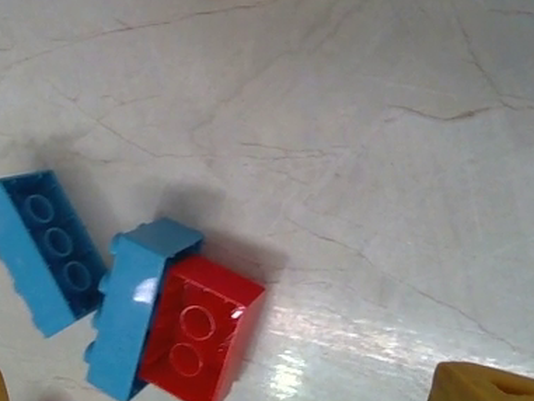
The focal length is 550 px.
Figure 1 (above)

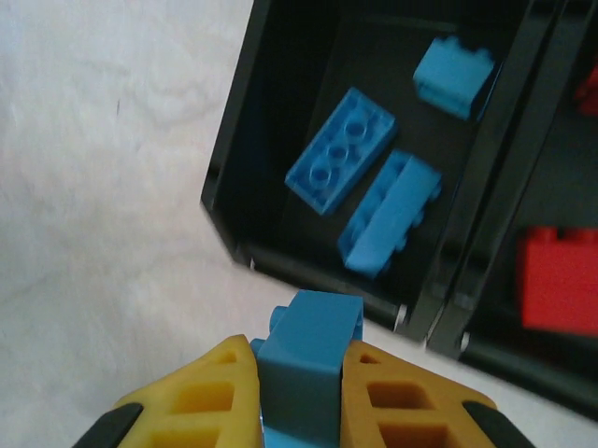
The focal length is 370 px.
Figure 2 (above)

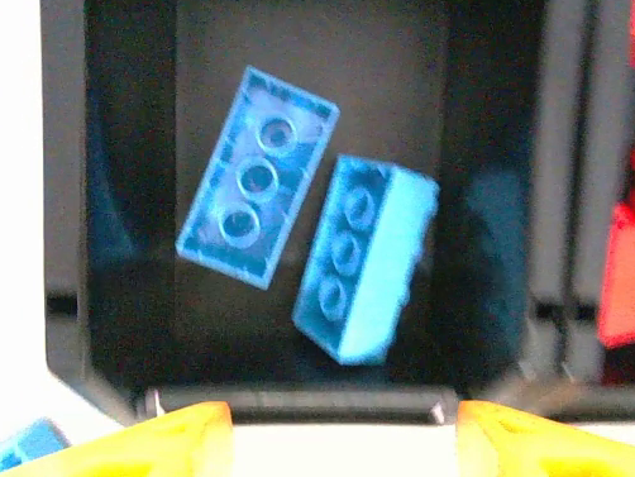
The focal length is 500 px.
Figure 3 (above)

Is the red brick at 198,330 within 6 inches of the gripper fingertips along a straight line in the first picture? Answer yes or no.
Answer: yes
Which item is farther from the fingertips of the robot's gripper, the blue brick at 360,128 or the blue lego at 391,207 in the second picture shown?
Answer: blue brick
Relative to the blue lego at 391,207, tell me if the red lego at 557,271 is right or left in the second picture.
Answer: right
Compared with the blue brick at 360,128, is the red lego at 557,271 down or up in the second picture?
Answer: down
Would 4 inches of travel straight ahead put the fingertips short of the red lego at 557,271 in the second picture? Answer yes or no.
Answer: no
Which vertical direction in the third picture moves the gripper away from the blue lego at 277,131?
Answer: down
